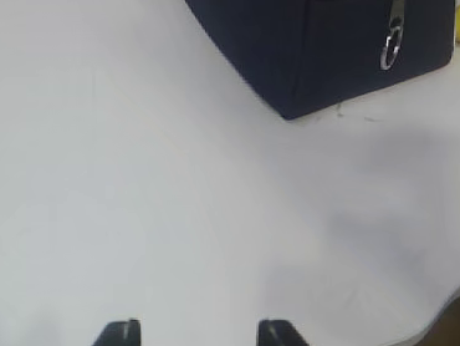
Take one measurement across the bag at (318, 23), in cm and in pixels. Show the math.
True span ≈ 17.8 cm
Opposite edges: (199, 23), (454, 23)
Span in pixels = 454 - 199 = 255 px
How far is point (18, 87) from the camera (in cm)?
48.0
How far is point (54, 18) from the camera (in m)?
0.530
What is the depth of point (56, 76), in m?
0.484
